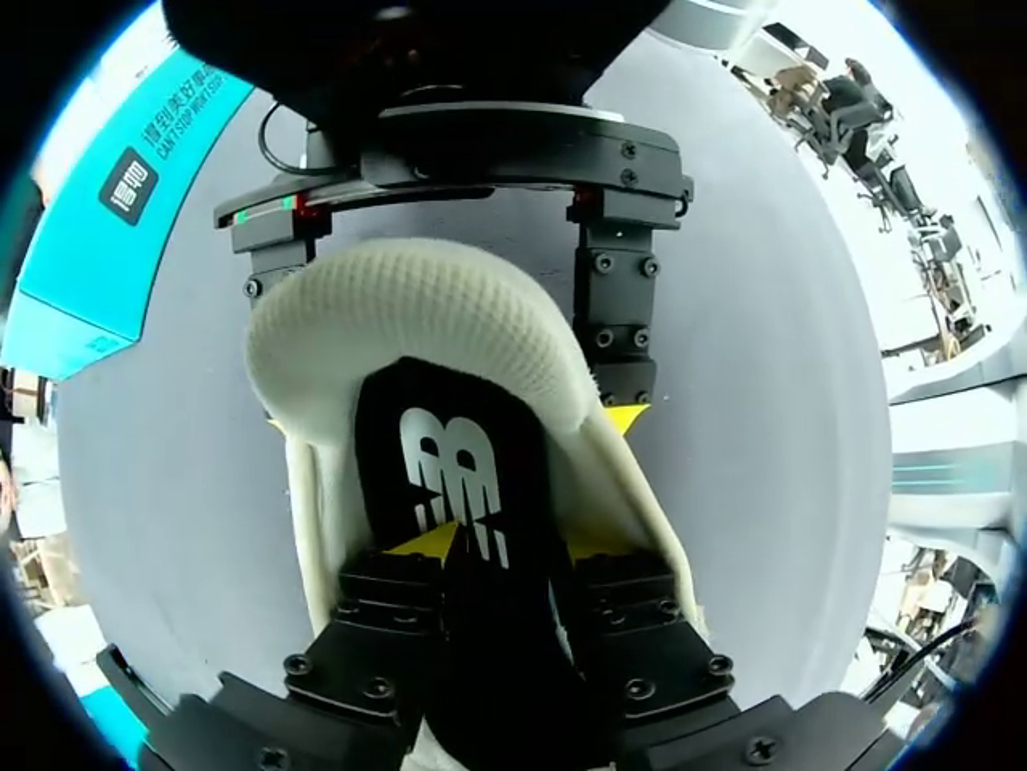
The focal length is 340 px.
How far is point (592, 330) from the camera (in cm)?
8.7
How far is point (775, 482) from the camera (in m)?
0.155
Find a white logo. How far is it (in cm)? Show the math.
Position in the image: (458, 473)
Endpoints: (425, 487), (497, 477)
Span in pixels = sqrt((497 - 425)^2 + (487 - 477)^2) = 73 px
True span: about 2.4 cm
Distance = focal length * true span / span in pixels = 340 * 2.4 / 73 = 11.2 cm
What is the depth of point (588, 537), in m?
0.086
